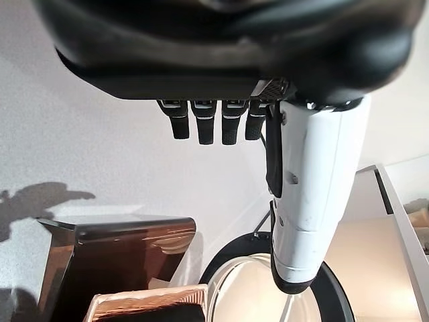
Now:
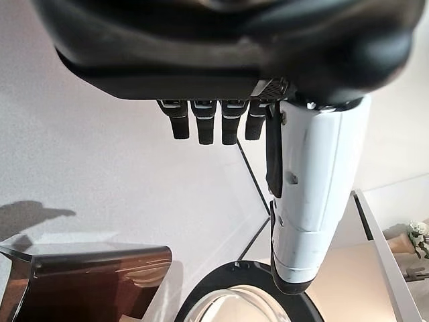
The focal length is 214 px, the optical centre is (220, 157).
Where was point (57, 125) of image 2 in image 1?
[79, 104]
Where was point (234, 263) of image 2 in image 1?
[254, 233]
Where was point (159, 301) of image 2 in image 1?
[183, 266]
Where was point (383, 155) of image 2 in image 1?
[408, 128]
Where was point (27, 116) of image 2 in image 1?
[51, 96]
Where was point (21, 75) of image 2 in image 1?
[41, 55]
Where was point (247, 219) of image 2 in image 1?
[263, 194]
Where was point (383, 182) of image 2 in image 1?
[406, 156]
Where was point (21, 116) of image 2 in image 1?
[45, 96]
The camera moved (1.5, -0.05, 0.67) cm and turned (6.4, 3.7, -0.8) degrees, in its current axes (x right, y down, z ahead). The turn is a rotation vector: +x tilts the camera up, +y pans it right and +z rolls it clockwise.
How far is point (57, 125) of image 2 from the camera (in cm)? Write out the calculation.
In image 1: (79, 104)
Lens distortion: small
Corrected for the turn = (79, 104) rotated by (-6.4, -3.7, 0.8) degrees = (62, 125)
Disparity in x = 62 - 57 = 5 px, too small to triangulate
Depth: about 76.0 cm
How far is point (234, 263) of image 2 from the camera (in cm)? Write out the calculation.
In image 1: (254, 233)
Lens distortion: small
Corrected for the turn = (254, 233) rotated by (-6.4, -3.7, 0.8) degrees = (240, 261)
Disparity in x = 240 - 234 = 6 px, too small to triangulate
Depth: about 59.8 cm
